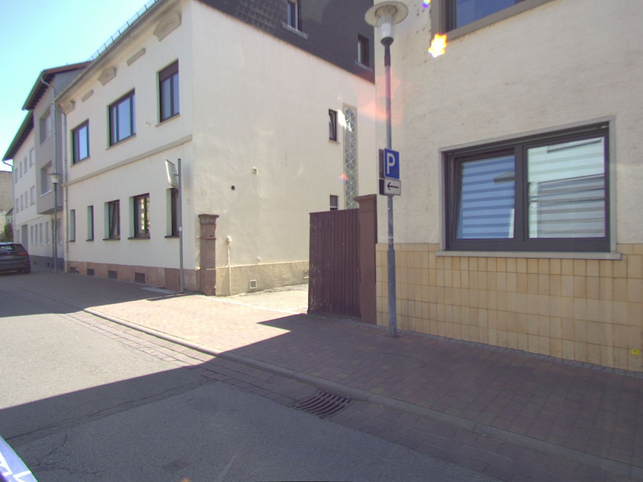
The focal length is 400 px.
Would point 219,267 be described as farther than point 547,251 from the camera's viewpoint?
Yes

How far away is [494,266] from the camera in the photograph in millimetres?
5436

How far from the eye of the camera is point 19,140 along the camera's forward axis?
3355cm

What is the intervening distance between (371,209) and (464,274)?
1.97 m

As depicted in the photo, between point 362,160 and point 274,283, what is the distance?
8635 millimetres

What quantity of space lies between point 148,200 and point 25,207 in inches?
1081

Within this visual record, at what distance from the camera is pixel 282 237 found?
13454 millimetres

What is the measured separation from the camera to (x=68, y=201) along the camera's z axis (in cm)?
1885

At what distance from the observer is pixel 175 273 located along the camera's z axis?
38.7 ft

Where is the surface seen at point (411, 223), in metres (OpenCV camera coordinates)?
(1.40, -0.26, 6.32)

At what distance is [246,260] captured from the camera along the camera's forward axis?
1223 cm

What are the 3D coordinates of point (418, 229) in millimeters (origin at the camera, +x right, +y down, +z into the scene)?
(1490, -166, 6259)

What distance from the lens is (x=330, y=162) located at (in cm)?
1530

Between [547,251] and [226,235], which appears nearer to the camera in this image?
[547,251]

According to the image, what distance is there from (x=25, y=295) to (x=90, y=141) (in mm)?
10330

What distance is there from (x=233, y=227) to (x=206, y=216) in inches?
47.6

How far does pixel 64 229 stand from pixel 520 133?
20718mm

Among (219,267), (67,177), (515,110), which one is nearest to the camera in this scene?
(515,110)

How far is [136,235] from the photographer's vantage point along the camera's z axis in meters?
13.7

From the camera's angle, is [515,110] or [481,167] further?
[481,167]

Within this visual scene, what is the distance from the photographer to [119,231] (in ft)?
48.3

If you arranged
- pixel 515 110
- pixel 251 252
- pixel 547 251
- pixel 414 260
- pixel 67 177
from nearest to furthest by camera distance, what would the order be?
pixel 547 251 < pixel 515 110 < pixel 414 260 < pixel 251 252 < pixel 67 177

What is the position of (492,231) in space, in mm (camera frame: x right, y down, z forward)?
(2276, -125, 5443)
